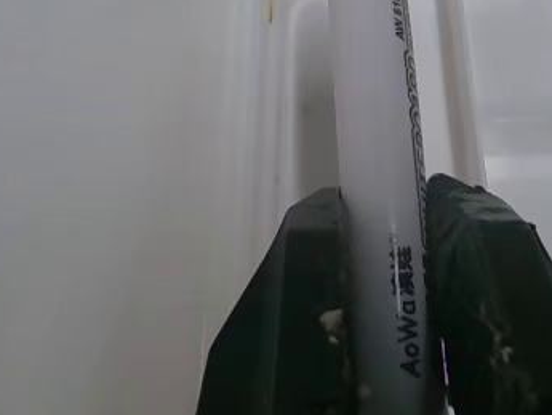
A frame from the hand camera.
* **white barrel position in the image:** (x=368, y=84)
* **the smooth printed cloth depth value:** No smooth printed cloth in view.
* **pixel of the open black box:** Can't see any open black box.
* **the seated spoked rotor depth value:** Seated spoked rotor not found.
